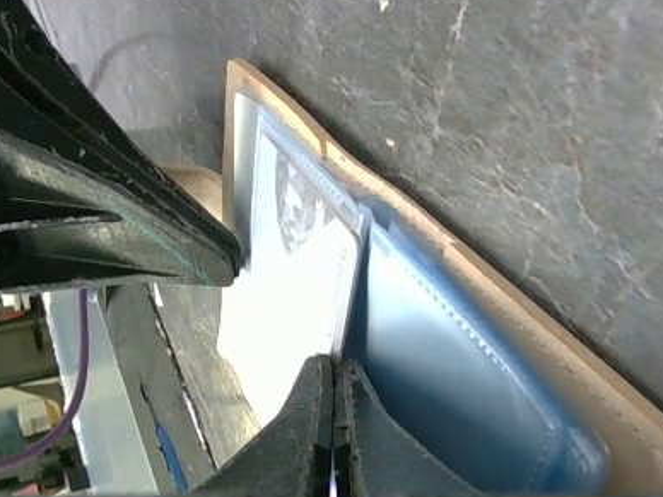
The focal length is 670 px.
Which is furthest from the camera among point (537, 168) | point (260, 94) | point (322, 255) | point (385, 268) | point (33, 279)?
point (33, 279)

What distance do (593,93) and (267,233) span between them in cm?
10.6

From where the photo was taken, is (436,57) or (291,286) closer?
(436,57)

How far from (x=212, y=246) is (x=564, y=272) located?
0.115m

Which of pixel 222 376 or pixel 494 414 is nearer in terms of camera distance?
pixel 494 414

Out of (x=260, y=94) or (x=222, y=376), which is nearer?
(x=260, y=94)

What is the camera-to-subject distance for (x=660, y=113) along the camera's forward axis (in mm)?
81

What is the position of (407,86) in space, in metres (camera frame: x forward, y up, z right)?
(0.126, 0.030, 0.014)

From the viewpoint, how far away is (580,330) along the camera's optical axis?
96 mm

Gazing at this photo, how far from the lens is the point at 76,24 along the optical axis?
0.422 metres

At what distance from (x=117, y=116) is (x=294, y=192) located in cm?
22.7

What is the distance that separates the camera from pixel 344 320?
145mm

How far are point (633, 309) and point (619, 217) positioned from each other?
1.2 cm

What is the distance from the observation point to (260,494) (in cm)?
7.6

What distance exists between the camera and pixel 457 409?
11.6cm

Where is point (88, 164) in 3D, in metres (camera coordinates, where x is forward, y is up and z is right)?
(0.178, 0.022, -0.064)

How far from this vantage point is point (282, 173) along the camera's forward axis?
0.168 m

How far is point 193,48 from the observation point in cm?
23.1

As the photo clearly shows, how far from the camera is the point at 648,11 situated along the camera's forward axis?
0.081m

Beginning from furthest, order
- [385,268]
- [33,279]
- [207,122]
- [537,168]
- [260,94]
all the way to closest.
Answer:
1. [207,122]
2. [33,279]
3. [260,94]
4. [385,268]
5. [537,168]

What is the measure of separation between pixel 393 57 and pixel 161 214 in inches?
3.35

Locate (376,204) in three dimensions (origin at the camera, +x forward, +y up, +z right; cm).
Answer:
(13.6, 0.9, 0.9)
